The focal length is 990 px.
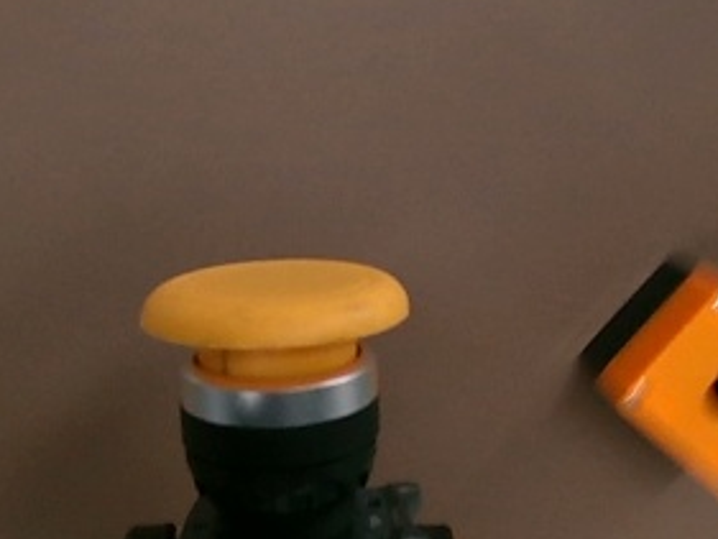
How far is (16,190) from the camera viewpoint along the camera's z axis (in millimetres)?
472

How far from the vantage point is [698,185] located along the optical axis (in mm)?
501

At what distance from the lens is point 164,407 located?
0.504 m

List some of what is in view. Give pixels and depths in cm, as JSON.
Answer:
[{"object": "button", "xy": [274, 369], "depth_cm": 14.1}]

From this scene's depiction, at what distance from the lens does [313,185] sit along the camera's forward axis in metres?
0.484

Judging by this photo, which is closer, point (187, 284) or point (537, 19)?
point (187, 284)

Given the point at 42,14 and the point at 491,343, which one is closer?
the point at 42,14

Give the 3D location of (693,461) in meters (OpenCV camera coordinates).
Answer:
(0.157, 0.090, 0.469)

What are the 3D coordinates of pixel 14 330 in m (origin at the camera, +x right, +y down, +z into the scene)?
(-0.170, 0.030, 0.488)

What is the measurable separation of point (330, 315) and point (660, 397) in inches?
13.90

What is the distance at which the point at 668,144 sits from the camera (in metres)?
0.494

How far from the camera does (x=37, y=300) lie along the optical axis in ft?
1.593

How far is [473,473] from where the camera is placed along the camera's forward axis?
52.7 centimetres

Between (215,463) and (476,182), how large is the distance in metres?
0.365

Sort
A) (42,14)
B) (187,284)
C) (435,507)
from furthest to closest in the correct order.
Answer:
(435,507) > (42,14) > (187,284)

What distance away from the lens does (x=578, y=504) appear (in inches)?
21.14

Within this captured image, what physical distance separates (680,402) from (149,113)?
283 millimetres

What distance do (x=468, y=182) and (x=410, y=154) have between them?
0.033 metres
